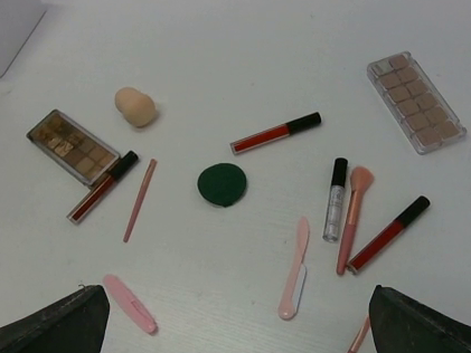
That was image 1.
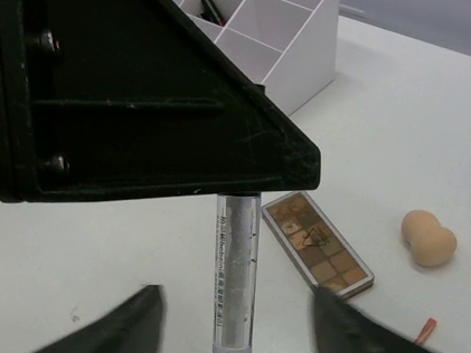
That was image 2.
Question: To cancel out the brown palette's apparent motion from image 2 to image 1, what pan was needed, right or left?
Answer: left

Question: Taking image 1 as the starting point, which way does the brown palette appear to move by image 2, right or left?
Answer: right

